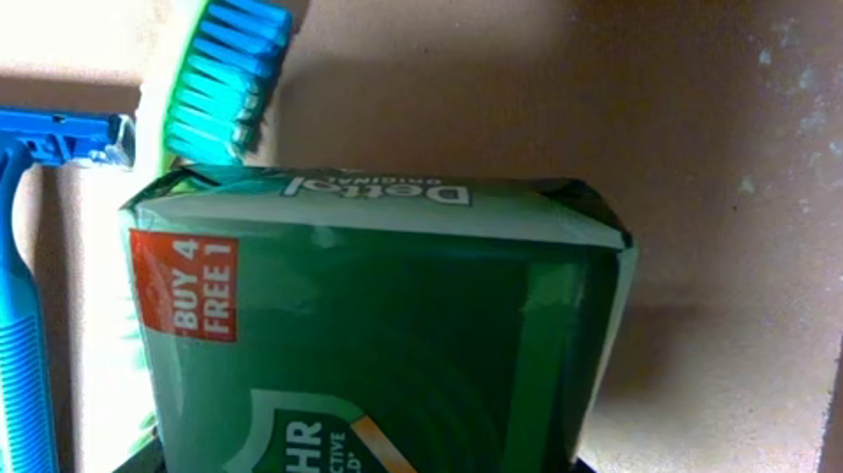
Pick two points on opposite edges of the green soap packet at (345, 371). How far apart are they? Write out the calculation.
True span ≈ 4.8 cm
Endpoints: (152, 371), (602, 371)
Span in the image = 602 − 152 = 450 px
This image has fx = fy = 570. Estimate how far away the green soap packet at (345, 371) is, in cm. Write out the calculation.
Depth = focal length × true span ÷ span in the image = 570 × 4.8 ÷ 450 = 6.1 cm
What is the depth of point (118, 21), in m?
0.100
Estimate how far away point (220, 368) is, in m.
0.061
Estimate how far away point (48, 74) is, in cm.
10.4
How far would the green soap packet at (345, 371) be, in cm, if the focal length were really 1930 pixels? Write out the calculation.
Depth = focal length × true span ÷ span in the image = 1930 × 4.8 ÷ 450 = 20.6 cm
